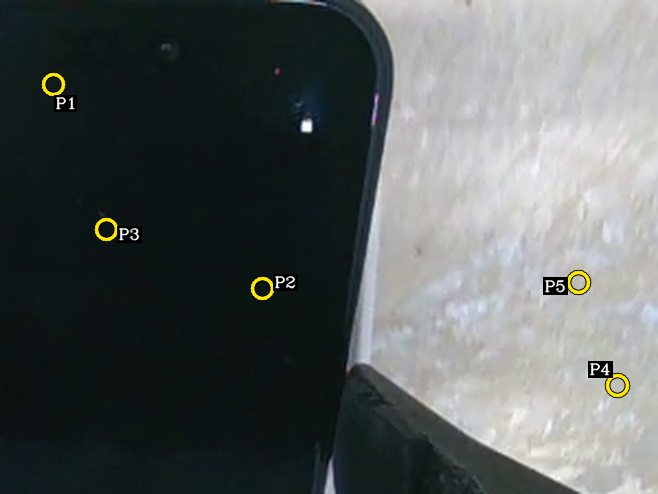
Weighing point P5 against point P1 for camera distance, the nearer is point P1.
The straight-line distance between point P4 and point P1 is 16.2 centimeters.
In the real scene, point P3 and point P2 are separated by 2.3 centimeters, point to point.
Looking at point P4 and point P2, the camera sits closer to point P2.
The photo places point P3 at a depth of 12.4 centimeters.
